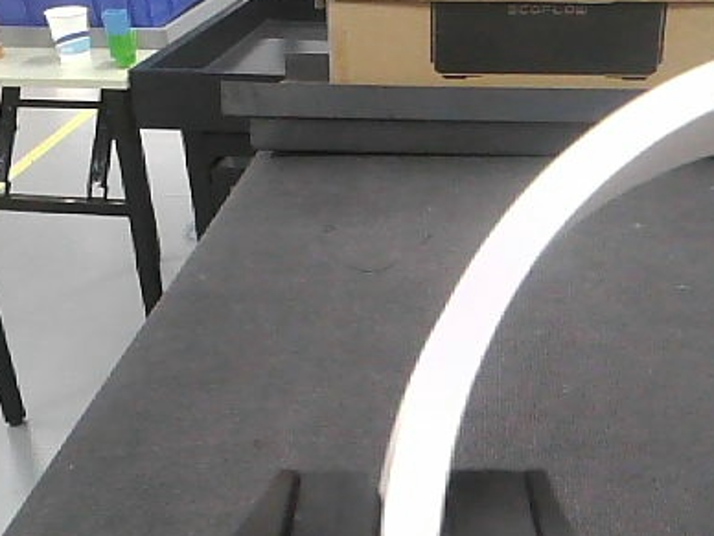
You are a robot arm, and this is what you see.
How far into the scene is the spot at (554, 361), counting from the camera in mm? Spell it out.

Six hundred forty-seven millimetres

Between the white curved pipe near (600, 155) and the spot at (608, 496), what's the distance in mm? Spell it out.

Four hundred fifty-one millimetres

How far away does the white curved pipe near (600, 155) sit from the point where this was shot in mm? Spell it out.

One hundred ten millimetres

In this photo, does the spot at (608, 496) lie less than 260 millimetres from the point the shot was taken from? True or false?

False

